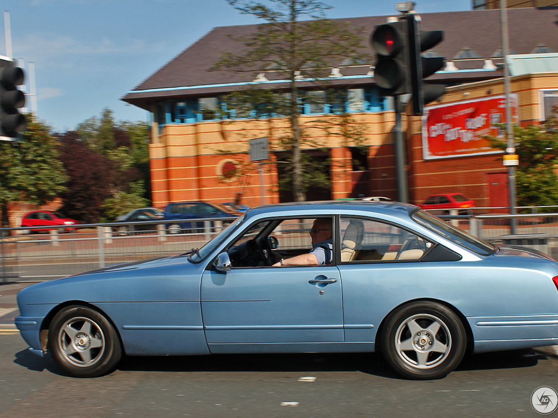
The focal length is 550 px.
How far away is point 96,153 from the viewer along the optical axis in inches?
1757

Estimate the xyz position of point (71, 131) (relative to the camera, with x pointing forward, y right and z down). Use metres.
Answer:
(43.17, -16.24, -6.05)

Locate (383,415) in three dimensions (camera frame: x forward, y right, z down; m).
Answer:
(3.70, 0.71, 1.40)

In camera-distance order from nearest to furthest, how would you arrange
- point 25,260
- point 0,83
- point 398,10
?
1. point 398,10
2. point 0,83
3. point 25,260

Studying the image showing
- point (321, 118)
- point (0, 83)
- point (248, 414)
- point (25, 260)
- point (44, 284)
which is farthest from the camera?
point (321, 118)

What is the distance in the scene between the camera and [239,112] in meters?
15.7

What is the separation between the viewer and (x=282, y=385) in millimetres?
4387

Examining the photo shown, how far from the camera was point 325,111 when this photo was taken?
671 inches

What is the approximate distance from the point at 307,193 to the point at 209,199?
6.98m

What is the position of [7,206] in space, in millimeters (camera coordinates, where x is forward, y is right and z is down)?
(33735, -16616, -136)

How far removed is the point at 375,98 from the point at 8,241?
28.4 metres

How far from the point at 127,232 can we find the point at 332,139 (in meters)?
22.9

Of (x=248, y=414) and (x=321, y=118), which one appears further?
(x=321, y=118)

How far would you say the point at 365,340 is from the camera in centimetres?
436

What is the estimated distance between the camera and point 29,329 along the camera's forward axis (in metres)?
4.89

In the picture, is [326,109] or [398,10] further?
[326,109]

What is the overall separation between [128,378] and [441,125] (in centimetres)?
2671

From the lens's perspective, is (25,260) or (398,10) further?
(25,260)

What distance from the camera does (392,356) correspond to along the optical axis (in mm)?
4292

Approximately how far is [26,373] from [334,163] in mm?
13108

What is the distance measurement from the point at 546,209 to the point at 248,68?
1198 centimetres

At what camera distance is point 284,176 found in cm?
1717

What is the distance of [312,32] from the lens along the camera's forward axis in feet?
48.6
